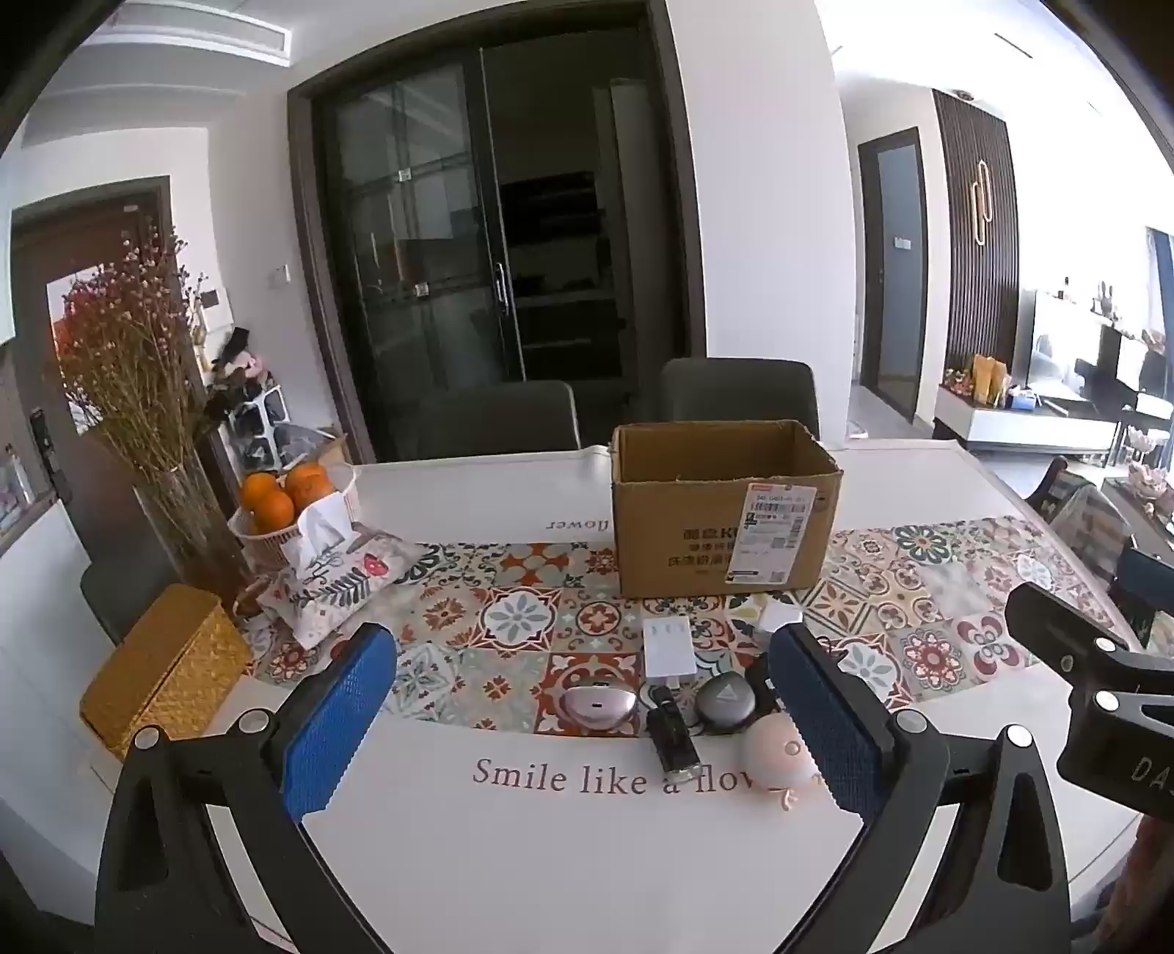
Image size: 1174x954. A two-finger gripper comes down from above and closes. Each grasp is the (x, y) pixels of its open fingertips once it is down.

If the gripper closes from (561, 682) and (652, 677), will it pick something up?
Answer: No

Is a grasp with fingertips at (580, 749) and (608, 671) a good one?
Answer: Yes

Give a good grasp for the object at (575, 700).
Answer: [[553, 712], [649, 700]]

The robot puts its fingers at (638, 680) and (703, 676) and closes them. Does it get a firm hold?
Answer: Yes

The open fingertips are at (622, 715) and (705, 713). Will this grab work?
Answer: No

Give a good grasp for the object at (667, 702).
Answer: [[643, 694], [703, 677]]

